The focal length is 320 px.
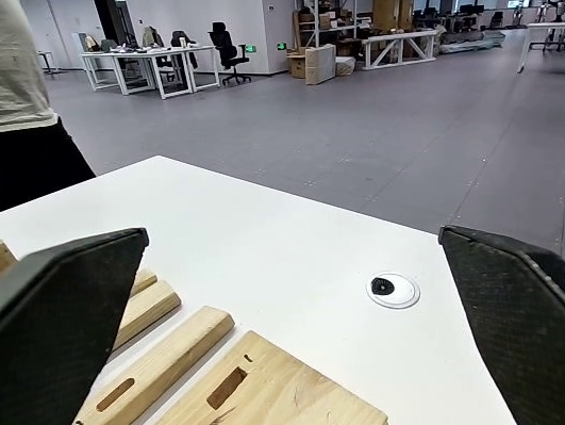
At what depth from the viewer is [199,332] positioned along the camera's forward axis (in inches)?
12.32

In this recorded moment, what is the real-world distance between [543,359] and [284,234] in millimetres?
430

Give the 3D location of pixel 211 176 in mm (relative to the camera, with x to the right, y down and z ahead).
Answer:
(-157, -80, 713)

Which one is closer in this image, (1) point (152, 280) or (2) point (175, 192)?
(1) point (152, 280)

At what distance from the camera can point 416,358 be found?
290 millimetres

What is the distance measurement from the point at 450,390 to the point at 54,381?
293 mm

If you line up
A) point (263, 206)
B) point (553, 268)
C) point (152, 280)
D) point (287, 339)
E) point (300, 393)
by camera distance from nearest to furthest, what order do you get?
point (553, 268), point (300, 393), point (287, 339), point (152, 280), point (263, 206)

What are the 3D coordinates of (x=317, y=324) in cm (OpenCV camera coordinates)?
(3.7, 11.7, 33.4)

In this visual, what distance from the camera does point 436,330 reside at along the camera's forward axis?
0.312 metres

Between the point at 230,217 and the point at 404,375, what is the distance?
36.0cm

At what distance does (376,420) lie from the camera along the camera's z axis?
8.84 inches

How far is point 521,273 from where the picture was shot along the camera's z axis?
0.210 ft

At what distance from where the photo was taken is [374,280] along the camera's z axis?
1.252 feet

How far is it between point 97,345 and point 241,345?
0.235m

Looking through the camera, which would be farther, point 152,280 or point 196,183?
point 196,183

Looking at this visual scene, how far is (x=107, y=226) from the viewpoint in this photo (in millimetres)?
569

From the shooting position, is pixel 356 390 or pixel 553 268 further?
pixel 356 390

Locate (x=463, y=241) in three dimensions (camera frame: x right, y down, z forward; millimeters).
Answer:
(48, 8, 85)

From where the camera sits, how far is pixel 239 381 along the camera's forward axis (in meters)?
0.263

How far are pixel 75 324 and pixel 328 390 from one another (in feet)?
0.741

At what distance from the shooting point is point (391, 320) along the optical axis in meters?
0.330

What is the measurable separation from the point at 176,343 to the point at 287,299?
0.417ft

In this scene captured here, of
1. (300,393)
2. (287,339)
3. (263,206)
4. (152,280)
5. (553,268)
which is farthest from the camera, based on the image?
(263,206)
